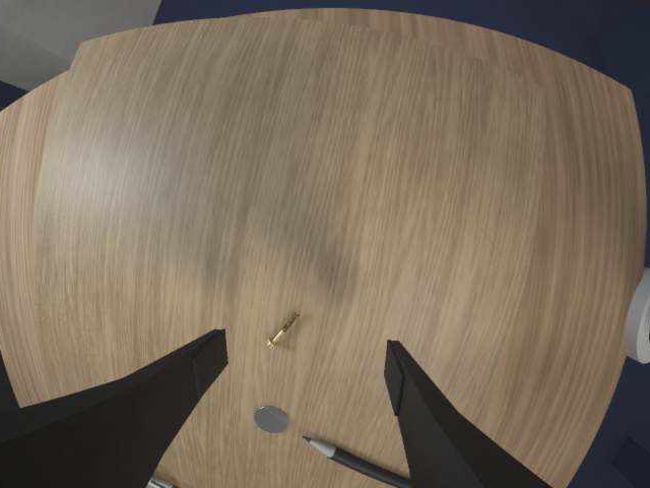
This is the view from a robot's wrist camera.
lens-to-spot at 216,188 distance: 16.0 centimeters
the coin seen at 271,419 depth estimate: 16.7 centimeters
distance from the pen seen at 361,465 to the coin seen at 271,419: 7.1 centimeters
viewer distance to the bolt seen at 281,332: 15.8 centimeters
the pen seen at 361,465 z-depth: 15.8 centimeters
